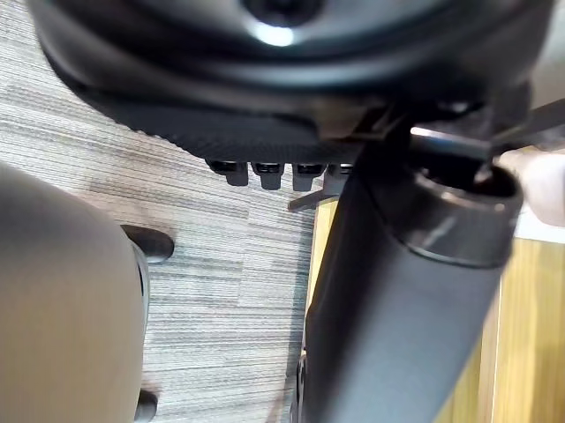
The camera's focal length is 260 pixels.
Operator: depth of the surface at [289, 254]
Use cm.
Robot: 63.8 centimeters.
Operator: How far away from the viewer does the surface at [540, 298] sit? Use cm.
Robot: 27.4 centimeters.
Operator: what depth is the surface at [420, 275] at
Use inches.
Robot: 1.5 inches.
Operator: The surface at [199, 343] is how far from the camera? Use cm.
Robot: 54.2 centimeters.
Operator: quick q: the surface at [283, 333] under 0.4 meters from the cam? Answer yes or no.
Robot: No.
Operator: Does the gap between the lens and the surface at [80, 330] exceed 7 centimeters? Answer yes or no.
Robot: Yes.
